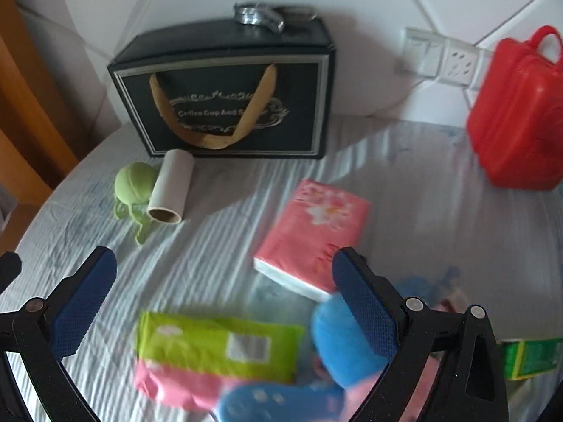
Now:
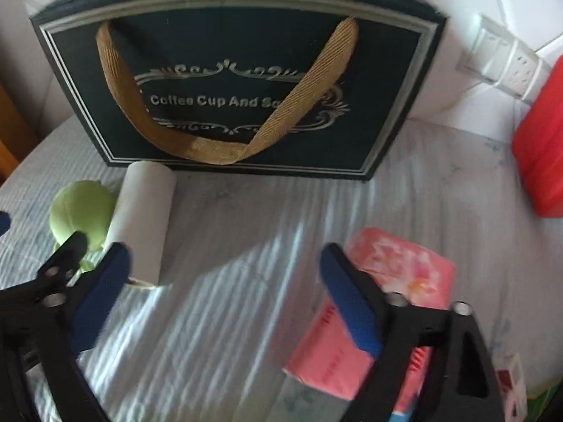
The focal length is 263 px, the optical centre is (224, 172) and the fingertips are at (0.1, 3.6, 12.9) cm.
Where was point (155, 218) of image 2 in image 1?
[181, 184]
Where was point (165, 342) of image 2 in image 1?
[184, 255]
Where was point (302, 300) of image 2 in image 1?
[268, 228]
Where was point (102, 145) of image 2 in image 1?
[149, 143]
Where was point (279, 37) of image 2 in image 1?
[240, 77]
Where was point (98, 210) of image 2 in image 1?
[148, 179]
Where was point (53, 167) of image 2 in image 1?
[110, 159]
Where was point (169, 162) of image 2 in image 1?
[191, 150]
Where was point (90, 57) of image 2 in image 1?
[145, 92]
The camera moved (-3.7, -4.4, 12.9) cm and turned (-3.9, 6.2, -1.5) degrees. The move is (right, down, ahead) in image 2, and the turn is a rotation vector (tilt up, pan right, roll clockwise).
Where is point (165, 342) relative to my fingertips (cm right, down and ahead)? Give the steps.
Same point in image 1: (184, 255)
Lens distortion: too large to triangulate
Estimated depth ≈ 14.4 cm
Right of the camera ≈ -3.9 cm
Down from the camera ≈ 11.3 cm
Offset = (right, down, depth) - fingertips = (-3.9, 11.3, 14.4) - (0.1, 3.6, 12.9) = (-4.0, 7.7, 1.5) cm
Would the fingertips close on that exact spot? no
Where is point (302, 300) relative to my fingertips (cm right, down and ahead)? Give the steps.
Same point in image 1: (268, 228)
Lens distortion: too large to triangulate
Estimated depth ≈ 15.5 cm
Right of the camera ≈ 5.2 cm
Down from the camera ≈ 8.6 cm
Offset = (right, down, depth) - fingertips = (5.2, 8.6, 15.5) - (0.1, 3.6, 12.9) = (5.1, 5.0, 2.6) cm
Would the fingertips close on that exact spot? no
